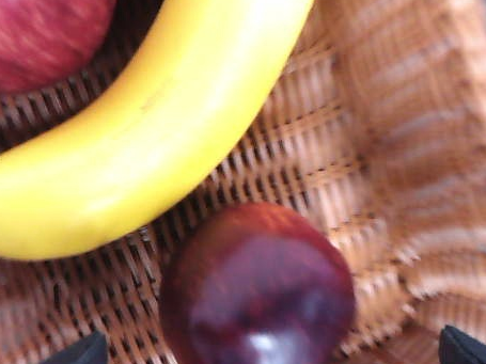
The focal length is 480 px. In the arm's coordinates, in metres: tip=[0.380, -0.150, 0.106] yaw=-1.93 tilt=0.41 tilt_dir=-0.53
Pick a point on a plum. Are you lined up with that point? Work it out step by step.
Plum: at (260, 305)
Going straight down, the gripper lands at: (276, 336)
Offset right in the picture ≈ -0.005 m
Offset up in the picture ≈ 0.008 m
Picture right, in the arm's axes = (cos(yaw), sin(yaw)) = (cos(-1.93), sin(-1.93)) = (-0.352, -0.936)
Picture up, in the arm's axes = (-sin(yaw), cos(yaw)) = (0.936, -0.352)
Move = offset right × picture right + offset up × picture up = -0.005 × (-0.352, -0.936) + 0.008 × (0.936, -0.352) = (0.009, 0.002) m
Target = tip + move = (0.380, -0.150) + (0.009, 0.002) = (0.389, -0.148) m
Length of the move = √(0.009² + 0.002²) = 0.009 m
Lined up (within 0.02 m)? 0.009 < 0.02, so yes
